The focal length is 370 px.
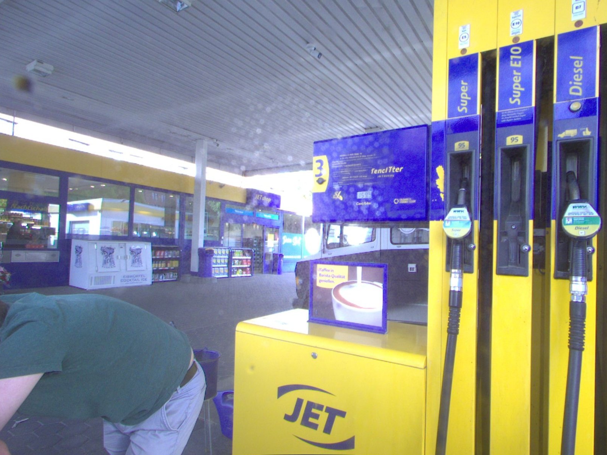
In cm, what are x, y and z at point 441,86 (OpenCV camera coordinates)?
(45, -43, 119)

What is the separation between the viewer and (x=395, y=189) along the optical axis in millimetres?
1255

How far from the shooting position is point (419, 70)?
1157 millimetres

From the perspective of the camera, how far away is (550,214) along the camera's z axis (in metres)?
1.04

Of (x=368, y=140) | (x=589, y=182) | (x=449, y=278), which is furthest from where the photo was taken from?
(x=449, y=278)

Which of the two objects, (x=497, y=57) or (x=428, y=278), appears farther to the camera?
(x=428, y=278)

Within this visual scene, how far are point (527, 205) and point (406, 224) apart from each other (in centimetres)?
41

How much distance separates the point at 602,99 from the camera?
1.13m

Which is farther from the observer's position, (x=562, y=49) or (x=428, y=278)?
(x=428, y=278)

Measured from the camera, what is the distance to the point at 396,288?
215 inches

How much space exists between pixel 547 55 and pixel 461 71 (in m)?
0.22

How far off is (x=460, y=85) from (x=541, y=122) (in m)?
0.31

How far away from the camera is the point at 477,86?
134 centimetres

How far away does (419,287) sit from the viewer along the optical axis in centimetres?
523

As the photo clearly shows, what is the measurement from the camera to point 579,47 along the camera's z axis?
101 centimetres

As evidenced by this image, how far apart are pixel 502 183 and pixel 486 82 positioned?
350 mm

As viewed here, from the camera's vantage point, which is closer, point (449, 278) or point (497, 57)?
point (497, 57)

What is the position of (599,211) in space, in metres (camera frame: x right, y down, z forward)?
(0.81, -0.04, 1.00)

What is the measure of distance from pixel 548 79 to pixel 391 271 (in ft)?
14.3

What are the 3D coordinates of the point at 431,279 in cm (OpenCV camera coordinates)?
(182, 70, 512)

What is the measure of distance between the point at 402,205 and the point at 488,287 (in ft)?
13.5

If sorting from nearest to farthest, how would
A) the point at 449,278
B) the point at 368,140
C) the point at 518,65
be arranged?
the point at 518,65, the point at 368,140, the point at 449,278

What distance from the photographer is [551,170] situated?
3.42 feet
